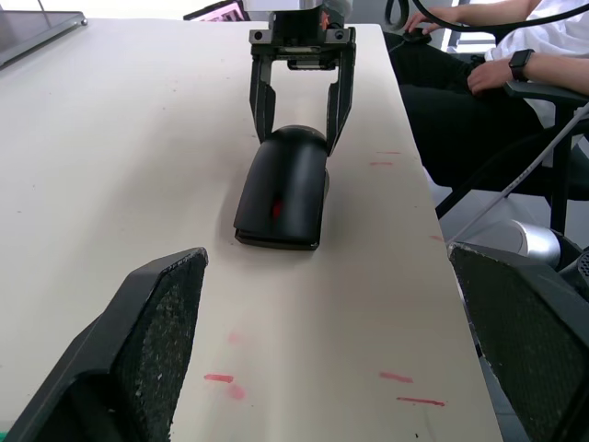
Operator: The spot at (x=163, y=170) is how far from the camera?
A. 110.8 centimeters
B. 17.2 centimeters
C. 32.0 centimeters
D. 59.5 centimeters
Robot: C
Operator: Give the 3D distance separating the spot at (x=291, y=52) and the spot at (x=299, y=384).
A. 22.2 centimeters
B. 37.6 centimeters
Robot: A
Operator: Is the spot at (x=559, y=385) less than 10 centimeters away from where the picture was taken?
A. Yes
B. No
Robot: A
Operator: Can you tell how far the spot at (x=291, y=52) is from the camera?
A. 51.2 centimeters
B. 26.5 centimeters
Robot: B
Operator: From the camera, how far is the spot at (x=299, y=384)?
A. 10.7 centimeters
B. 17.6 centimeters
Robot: B
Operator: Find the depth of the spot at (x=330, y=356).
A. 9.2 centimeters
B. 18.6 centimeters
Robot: B
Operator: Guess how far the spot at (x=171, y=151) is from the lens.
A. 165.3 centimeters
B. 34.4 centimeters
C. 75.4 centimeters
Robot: B
